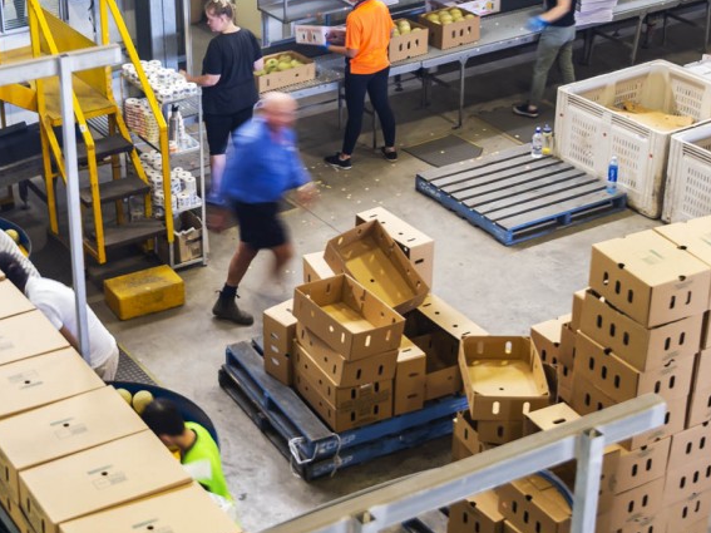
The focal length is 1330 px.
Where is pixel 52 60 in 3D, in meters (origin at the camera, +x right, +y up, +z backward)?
(-1.20, 0.82, -5.15)

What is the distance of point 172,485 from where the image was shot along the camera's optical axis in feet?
16.6

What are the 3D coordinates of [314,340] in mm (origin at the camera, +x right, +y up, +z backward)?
(-250, -440, -7972)

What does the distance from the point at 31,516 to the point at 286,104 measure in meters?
4.01

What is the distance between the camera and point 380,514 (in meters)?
3.15

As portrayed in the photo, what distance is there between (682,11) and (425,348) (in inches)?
353

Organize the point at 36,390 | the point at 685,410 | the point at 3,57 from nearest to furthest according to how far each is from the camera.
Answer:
the point at 36,390 < the point at 685,410 < the point at 3,57

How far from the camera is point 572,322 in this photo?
6.94m

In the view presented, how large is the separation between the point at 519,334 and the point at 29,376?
428 centimetres

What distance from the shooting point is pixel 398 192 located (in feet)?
37.1

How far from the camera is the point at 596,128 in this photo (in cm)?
1131

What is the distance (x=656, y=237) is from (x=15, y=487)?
331 cm

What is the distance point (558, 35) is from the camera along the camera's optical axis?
12.6 metres

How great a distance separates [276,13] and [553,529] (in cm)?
709

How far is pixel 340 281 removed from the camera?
8122mm

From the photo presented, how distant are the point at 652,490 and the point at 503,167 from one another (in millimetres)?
5124

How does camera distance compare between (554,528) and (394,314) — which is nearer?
(554,528)

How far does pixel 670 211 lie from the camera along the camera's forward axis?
10.9 m

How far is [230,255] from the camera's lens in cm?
1038

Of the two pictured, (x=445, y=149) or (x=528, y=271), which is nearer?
(x=528, y=271)

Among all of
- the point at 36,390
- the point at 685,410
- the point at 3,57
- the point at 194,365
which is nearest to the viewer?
the point at 36,390

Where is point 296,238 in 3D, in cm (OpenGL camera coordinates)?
(-47, 22, -1063)

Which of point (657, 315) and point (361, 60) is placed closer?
point (657, 315)
